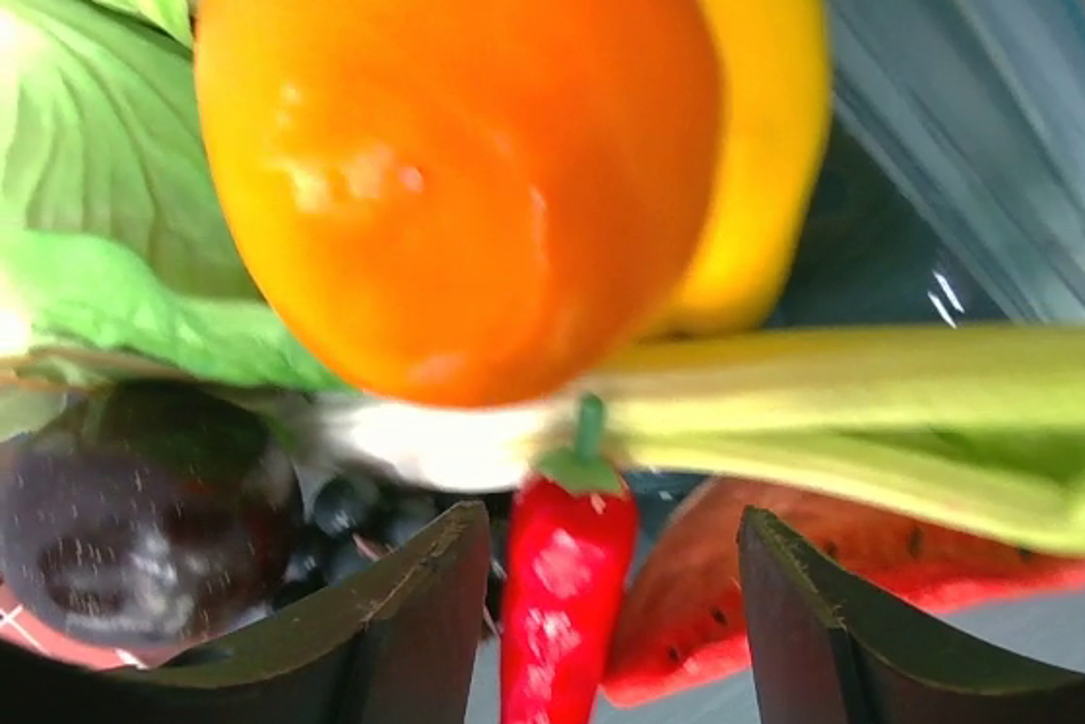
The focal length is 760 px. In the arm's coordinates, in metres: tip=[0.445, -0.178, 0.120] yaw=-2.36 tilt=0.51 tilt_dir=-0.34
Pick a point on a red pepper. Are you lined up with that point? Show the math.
Red pepper: pixel (575, 513)
Spot straight below the gripper: (644, 454)
Offset right in the image ≈ -0.013 m
Offset up in the image ≈ -0.010 m
Image right, in the arm's axes = (cos(yaw), sin(yaw)) = (cos(-2.36), sin(-2.36)) = (-0.710, -0.704)
Image up, in the arm's axes = (-sin(yaw), cos(yaw)) = (0.704, -0.710)
Move = offset right × image right + offset up × image up = -0.013 × (-0.710, -0.704) + (-0.010) × (0.704, -0.710) = (0.002, 0.016) m
Goal = tip + move = (0.445, -0.178) + (0.002, 0.016) = (0.447, -0.162) m
Distance to move = √(0.002² + 0.016²) = 0.016 m
Lined up (within 0.02 m)? 0.016 < 0.02, so yes
